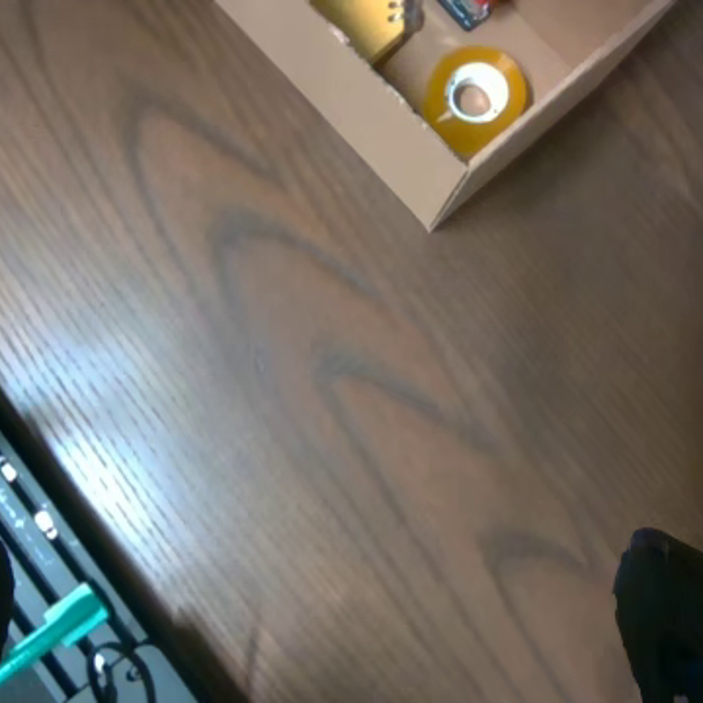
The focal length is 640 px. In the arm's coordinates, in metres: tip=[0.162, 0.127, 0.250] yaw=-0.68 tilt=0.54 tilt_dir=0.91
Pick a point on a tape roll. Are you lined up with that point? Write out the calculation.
Tape roll: at (477, 96)
Spot straight below the gripper: (311, 462)
Offset right in the picture ≈ 0.094 m
Offset up in the picture ≈ 0.206 m
Picture right, in the arm's axes = (cos(yaw), sin(yaw)) = (cos(-0.68), sin(-0.68)) = (0.778, -0.629)
Picture up, in the arm's axes = (-sin(yaw), cos(yaw)) = (0.629, 0.778)
Move = offset right * picture right + offset up * picture up = 0.094 * (0.778, -0.629) + 0.206 * (0.629, 0.778) = (0.203, 0.101) m
Goal = tip + move = (0.162, 0.127) + (0.203, 0.101) = (0.365, 0.228) m
Distance to move = sqrt(0.203^2 + 0.101^2) = 0.227 m
Lined up (within 0.02 m)? 0.227 >= 0.02, so no
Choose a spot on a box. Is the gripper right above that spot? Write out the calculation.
Box: at (569, 38)
Spot straight below the gripper: (311, 462)
Offset right in the picture ≈ 0.151 m
Offset up in the picture ≈ 0.246 m
Picture right, in the arm's axes = (cos(yaw), sin(yaw)) = (cos(-0.68), sin(-0.68)) = (0.778, -0.629)
Picture up, in the arm's axes = (-sin(yaw), cos(yaw)) = (0.629, 0.778)
Move = offset right * picture right + offset up * picture up = 0.151 * (0.778, -0.629) + 0.246 * (0.629, 0.778) = (0.272, 0.096) m
Goal = tip + move = (0.162, 0.127) + (0.272, 0.096) = (0.434, 0.223) m
Distance to move = sqrt(0.272^2 + 0.096^2) = 0.288 m
Lined up (within 0.02 m)? 0.288 >= 0.02, so no
